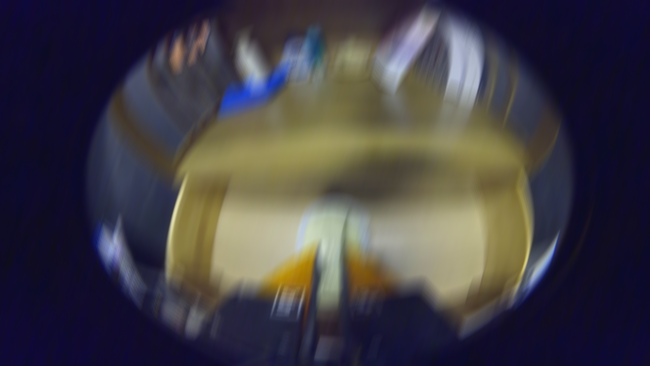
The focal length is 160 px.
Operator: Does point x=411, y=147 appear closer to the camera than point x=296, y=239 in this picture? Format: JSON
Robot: {"value": true}
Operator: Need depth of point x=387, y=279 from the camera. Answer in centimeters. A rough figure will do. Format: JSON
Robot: {"value_cm": 8}
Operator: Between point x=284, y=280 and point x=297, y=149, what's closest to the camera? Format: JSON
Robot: {"value": "point x=284, y=280"}
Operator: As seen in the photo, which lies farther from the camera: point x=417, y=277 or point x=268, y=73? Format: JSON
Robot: {"value": "point x=268, y=73"}
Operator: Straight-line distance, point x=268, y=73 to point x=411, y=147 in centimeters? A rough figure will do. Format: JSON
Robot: {"value_cm": 40}
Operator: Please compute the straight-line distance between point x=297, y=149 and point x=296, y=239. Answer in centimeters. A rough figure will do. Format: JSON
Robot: {"value_cm": 15}
